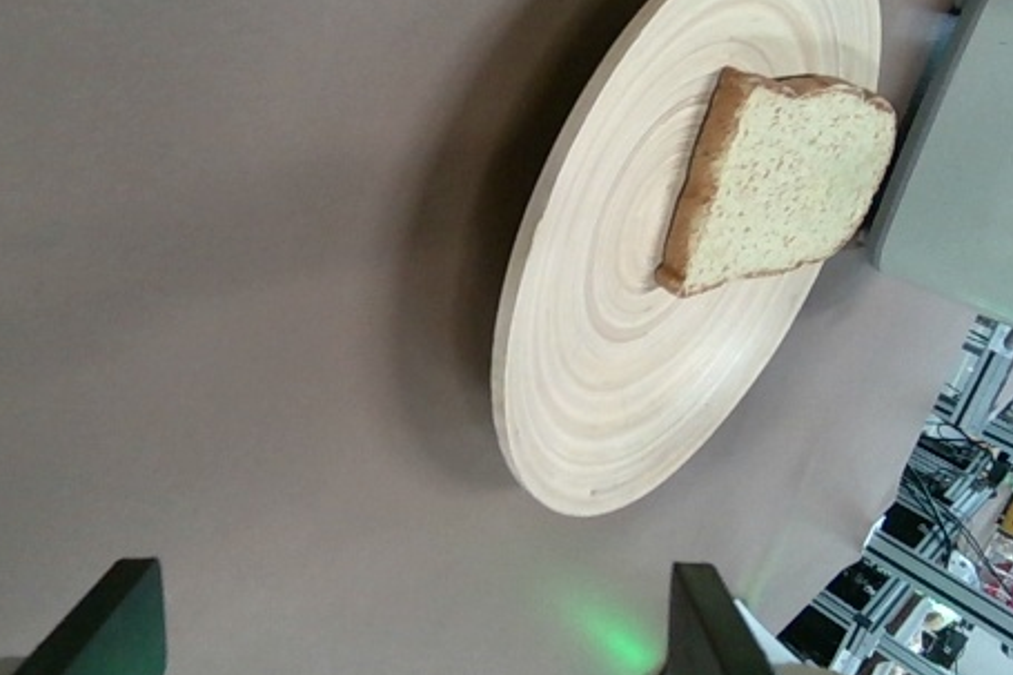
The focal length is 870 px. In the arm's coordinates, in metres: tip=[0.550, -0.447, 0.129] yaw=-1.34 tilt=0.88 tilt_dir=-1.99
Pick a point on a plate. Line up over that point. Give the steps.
Plate: at (620, 321)
Going straight down, the gripper lands at: (101, 323)
Error right in the picture ≈ 0.236 m
Error up in the picture ≈ -0.112 m
Picture right, in the arm's axes = (cos(yaw), sin(yaw)) = (cos(-1.34), sin(-1.34)) = (0.229, -0.973)
Picture up, in the arm's axes = (-sin(yaw), cos(yaw)) = (0.973, 0.229)
Move = error right × picture right + error up × picture up = 0.236 × (0.229, -0.973) + (-0.112) × (0.973, 0.229) = (-0.055, -0.255) m
Target = tip + move = (0.550, -0.447) + (-0.055, -0.255) = (0.495, -0.702) m
Length of the move = √((-0.055)² + (-0.255)²) = 0.261 m
Lined up already (within 0.02 m)? 0.261 ≥ 0.02, so no
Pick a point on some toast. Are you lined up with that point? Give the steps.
Toast: at (780, 177)
Going straight down, the gripper lands at: (101, 323)
Error right in the picture ≈ 0.323 m
Error up in the picture ≈ -0.051 m (measured parallel to the ground, though from here the point appears above the landing spot)
Picture right, in the arm's axes = (cos(yaw), sin(yaw)) = (cos(-1.34), sin(-1.34)) = (0.229, -0.973)
Picture up, in the arm's axes = (-sin(yaw), cos(yaw)) = (0.973, 0.229)
Move = error right × picture right + error up × picture up = 0.323 × (0.229, -0.973) + (-0.051) × (0.973, 0.229) = (0.024, -0.326) m
Target = tip + move = (0.550, -0.447) + (0.024, -0.326) = (0.574, -0.773) m
Length of the move = √(0.024² + (-0.326)²) = 0.327 m
Lined up (within 0.02 m)? 0.327 ≥ 0.02, so no
